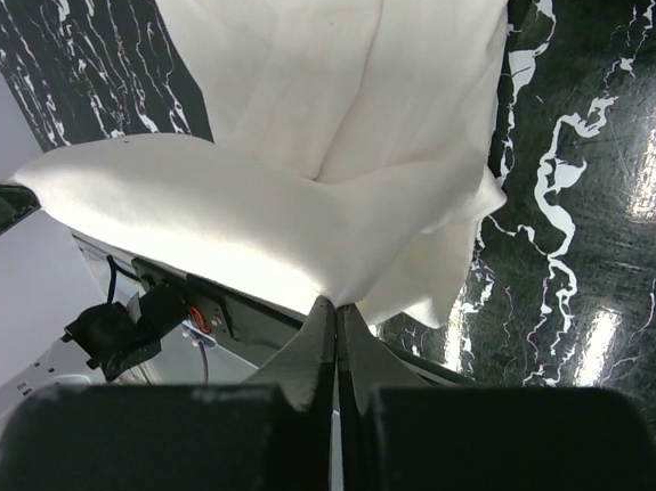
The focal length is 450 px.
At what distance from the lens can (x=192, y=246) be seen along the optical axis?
19.0 cm

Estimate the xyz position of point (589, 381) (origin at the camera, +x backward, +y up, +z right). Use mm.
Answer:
(-300, -94, 180)

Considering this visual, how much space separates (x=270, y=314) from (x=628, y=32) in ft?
1.397

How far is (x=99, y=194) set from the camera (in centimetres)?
21.6

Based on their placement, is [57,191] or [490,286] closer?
[57,191]

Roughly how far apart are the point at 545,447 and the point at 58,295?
3.062 ft

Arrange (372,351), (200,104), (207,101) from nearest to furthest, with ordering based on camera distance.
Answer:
(372,351), (207,101), (200,104)

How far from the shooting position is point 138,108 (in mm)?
453

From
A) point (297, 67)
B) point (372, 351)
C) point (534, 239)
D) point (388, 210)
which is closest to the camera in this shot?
point (372, 351)

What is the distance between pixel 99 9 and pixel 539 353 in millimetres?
469

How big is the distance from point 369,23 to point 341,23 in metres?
0.017

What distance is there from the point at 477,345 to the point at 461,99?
0.195 m

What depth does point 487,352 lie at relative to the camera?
1.127 ft

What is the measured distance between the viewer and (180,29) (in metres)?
0.321

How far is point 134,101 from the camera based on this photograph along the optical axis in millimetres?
452

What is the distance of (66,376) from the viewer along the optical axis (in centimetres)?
50.6

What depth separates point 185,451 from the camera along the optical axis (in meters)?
0.031

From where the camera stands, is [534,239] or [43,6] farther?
[43,6]

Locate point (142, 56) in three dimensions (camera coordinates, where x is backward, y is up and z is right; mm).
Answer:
(-404, 170, -167)

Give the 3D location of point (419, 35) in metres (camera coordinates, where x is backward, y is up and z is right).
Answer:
(-0.239, 0.113, 0.049)

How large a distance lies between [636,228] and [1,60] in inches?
28.64

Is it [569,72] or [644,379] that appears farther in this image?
[644,379]

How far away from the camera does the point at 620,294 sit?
25.3 cm
